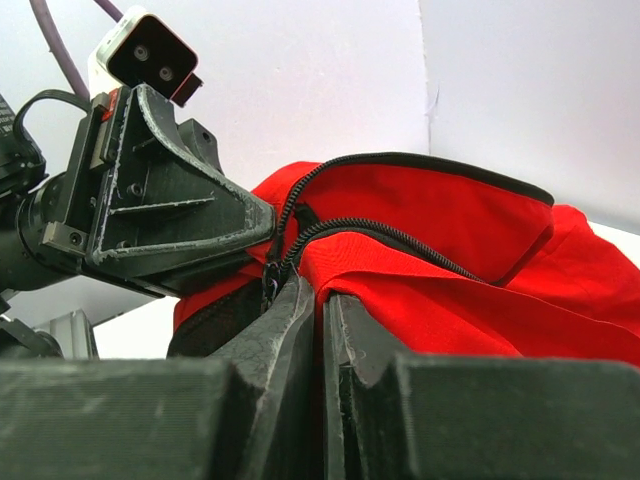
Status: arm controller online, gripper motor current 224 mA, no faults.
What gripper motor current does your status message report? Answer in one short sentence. The gripper motor current is 224 mA.
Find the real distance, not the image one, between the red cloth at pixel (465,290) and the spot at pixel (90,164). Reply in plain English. 0.186 m or so.
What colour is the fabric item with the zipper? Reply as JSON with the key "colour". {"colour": "red"}
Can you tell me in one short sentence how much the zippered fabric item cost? I can't tell its price from the photo.
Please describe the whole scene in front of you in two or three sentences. A red fabric item with a black zipper lies in front of plain white walls. My dark gripper fingers are at the bottom of the view, close to the fabric. Another black robotic gripper, with a small camera-like device mounted on it, reaches in from the left and touches the item near the zipper.
